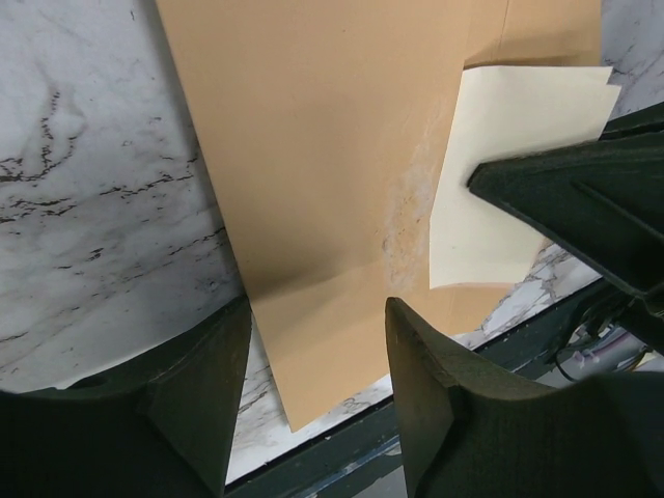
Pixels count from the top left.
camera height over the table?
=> 10.6cm.
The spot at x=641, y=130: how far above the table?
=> 4.2cm.
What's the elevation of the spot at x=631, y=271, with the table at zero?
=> 6.3cm.
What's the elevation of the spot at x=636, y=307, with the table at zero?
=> 2.2cm.
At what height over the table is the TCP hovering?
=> 1.5cm.
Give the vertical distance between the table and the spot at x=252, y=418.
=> 0.0cm.
